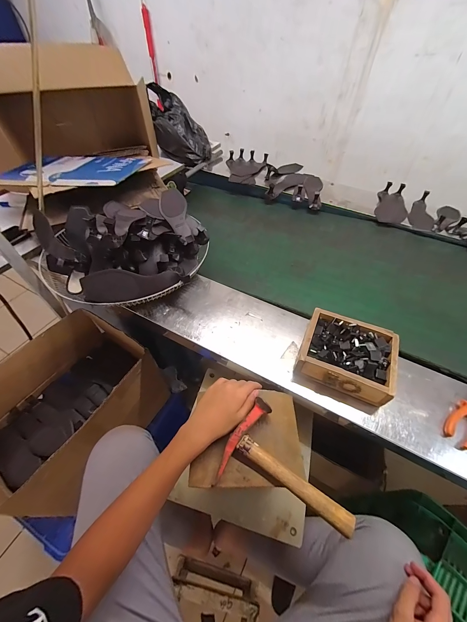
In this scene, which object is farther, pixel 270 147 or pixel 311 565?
pixel 270 147

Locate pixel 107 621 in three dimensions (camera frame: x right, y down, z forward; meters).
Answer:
(-0.182, 0.450, 0.359)

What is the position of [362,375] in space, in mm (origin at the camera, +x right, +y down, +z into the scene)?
(249, 125, 477)

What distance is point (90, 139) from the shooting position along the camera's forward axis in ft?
3.584

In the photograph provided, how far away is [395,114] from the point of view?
142.7cm

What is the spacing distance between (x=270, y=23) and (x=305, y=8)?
196 millimetres

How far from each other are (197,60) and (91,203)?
1671mm

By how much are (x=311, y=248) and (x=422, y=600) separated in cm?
81.4

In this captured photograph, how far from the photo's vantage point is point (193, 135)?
1.109m

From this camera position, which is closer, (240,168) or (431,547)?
(431,547)

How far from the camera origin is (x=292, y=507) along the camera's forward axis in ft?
1.633

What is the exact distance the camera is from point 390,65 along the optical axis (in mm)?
1303

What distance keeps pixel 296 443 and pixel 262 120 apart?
2002 mm

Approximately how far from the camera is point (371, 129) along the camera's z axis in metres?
1.511

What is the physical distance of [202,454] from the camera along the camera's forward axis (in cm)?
40.6

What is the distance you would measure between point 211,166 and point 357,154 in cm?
105.0

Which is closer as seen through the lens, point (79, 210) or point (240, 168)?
point (79, 210)

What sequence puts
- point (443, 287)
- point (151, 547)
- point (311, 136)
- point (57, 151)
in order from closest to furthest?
point (151, 547), point (443, 287), point (57, 151), point (311, 136)

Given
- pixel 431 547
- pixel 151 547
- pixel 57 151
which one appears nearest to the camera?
pixel 151 547

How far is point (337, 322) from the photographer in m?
0.549

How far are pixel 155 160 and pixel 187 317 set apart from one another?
1.986 feet

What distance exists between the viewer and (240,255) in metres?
0.817

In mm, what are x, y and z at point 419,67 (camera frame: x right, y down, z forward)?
(948, -1242, 1267)
